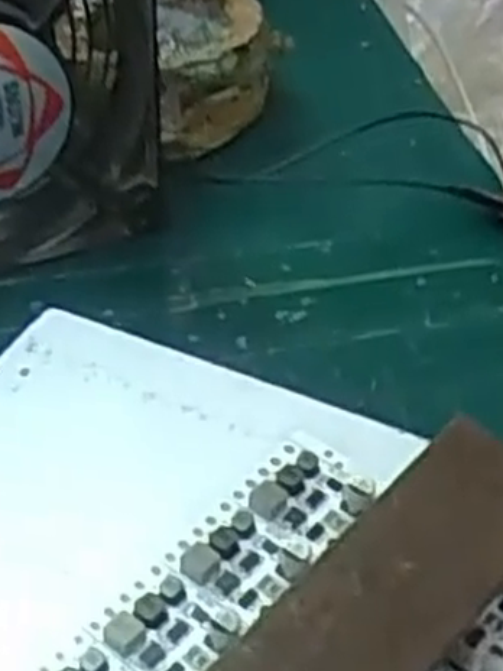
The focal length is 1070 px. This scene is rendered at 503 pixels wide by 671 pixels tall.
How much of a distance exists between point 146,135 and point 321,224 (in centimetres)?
6.8

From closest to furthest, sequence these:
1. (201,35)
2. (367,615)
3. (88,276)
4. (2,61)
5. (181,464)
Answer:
1. (367,615)
2. (181,464)
3. (2,61)
4. (88,276)
5. (201,35)

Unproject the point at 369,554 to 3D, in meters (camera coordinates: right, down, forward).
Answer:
(0.023, 0.043, 0.211)

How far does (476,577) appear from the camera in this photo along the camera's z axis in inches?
8.32

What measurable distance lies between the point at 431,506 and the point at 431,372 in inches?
4.60

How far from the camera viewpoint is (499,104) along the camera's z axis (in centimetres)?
81.7

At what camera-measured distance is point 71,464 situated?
0.258m

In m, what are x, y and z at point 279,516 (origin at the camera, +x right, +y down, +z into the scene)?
(0.006, 0.041, 0.243)

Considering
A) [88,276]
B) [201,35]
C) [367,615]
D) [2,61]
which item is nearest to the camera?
[367,615]

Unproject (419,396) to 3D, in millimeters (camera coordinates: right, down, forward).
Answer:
(50, 19, 327)

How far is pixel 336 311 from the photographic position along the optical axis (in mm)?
354

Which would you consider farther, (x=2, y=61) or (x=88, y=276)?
(x=88, y=276)

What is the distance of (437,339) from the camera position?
0.346 m

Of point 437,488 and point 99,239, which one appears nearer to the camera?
point 437,488

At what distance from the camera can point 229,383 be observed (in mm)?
281

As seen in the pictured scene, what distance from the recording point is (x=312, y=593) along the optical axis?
20.3 cm

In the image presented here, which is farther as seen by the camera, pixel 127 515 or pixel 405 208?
pixel 405 208

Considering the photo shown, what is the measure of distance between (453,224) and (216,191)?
8.4 cm

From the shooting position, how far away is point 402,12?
771 millimetres

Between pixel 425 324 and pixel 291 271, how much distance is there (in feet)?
0.162

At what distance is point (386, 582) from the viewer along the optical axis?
207mm
